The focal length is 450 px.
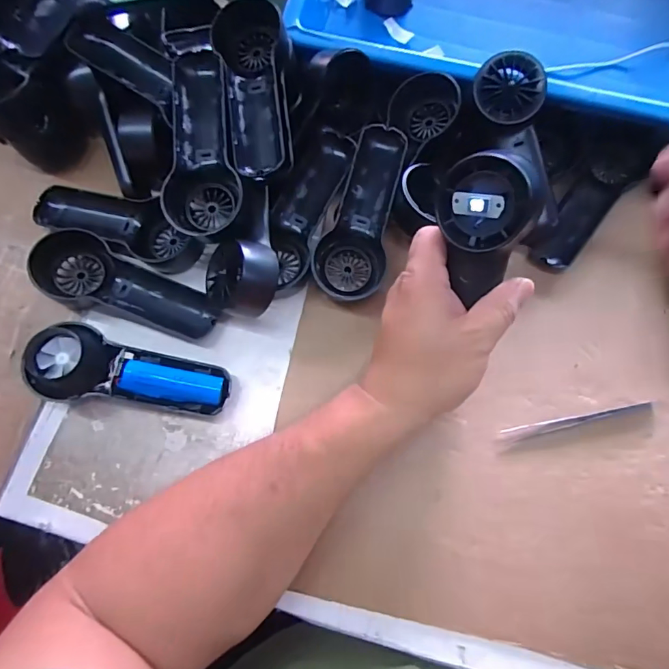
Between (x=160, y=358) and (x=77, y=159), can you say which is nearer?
(x=160, y=358)

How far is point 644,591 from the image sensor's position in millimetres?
322

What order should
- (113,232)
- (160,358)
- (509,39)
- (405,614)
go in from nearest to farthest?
1. (405,614)
2. (160,358)
3. (113,232)
4. (509,39)

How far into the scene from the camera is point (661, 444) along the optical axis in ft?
1.150

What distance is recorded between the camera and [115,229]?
39.1cm

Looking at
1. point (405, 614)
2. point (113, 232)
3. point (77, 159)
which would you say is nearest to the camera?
point (405, 614)

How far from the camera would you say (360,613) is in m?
0.317

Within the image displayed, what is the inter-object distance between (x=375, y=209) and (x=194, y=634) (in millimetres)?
324

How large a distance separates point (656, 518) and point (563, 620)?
0.342 ft

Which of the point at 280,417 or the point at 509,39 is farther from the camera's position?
the point at 509,39

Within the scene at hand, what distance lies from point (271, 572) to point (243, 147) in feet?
1.008

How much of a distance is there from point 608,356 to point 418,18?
404 mm

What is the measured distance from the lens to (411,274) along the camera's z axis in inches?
11.62

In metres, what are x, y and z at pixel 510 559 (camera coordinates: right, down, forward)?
(0.130, 0.167, 0.331)

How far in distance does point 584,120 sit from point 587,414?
259 mm

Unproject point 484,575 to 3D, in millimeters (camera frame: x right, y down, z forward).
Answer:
(110, 177, 328)

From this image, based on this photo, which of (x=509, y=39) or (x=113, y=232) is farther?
(x=509, y=39)

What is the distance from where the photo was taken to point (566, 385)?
14.45 inches

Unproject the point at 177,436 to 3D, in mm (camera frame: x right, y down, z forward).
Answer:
(-126, 81, 356)

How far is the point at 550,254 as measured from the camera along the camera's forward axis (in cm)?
38.9

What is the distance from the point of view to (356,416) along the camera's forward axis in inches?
11.24

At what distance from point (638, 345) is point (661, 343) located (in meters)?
0.019

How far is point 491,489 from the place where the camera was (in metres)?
0.343
